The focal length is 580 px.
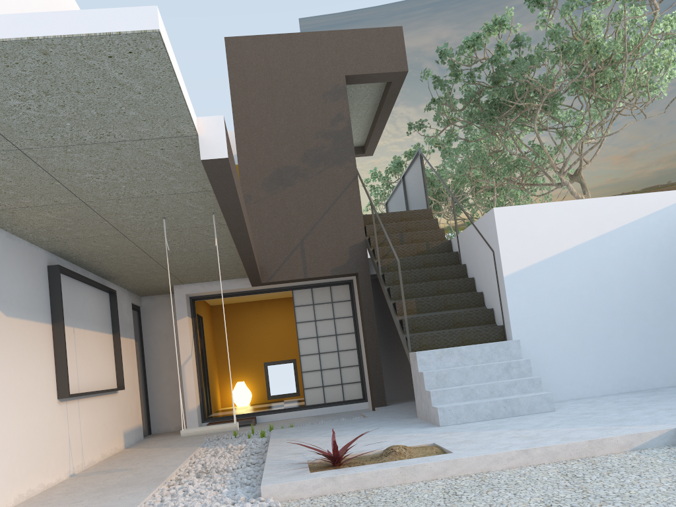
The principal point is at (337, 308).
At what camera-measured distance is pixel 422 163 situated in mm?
9302

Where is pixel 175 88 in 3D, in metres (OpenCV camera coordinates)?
(-0.78, -1.05, 2.79)

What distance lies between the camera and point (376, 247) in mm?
7850

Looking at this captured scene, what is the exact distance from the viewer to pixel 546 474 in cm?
362

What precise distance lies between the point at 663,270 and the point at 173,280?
20.4 feet

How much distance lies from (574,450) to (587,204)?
3727 millimetres

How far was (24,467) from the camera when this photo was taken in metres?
4.66

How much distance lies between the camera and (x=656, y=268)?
22.1ft

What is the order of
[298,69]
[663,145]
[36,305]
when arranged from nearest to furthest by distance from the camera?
[36,305] → [298,69] → [663,145]

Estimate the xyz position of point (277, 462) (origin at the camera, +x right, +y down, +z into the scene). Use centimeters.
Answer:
(-48, 122, 462)

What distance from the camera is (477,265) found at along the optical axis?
7.34 metres

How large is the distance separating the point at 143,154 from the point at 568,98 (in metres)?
19.6

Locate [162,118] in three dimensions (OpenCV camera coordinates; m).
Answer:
(-0.93, -1.01, 3.09)

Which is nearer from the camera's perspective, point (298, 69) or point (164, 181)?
point (164, 181)

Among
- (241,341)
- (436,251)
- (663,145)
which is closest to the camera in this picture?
(436,251)

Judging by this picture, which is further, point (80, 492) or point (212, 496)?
point (80, 492)

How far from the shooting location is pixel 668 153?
18.4 m

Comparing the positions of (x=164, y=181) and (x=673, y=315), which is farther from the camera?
(x=673, y=315)

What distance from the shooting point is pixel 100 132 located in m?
3.17

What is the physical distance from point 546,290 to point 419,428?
7.48ft

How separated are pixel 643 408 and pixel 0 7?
6.72 meters

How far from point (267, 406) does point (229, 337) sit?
1936 millimetres

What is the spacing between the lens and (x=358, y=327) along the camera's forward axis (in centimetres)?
917
